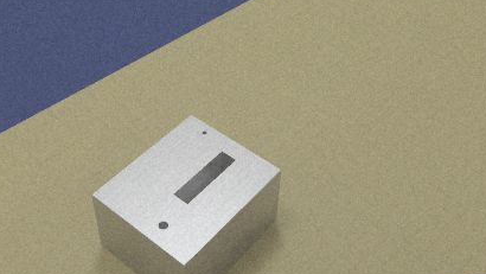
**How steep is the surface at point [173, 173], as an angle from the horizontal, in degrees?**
0°

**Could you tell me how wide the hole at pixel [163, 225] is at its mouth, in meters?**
0.01 meters

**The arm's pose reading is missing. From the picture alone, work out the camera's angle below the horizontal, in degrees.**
47°

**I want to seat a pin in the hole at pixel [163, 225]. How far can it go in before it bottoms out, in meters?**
0.01 meters

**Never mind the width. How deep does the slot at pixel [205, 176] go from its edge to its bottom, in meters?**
0.03 meters

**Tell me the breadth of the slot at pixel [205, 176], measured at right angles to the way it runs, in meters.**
0.02 meters

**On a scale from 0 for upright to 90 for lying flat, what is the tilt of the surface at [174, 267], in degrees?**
1°

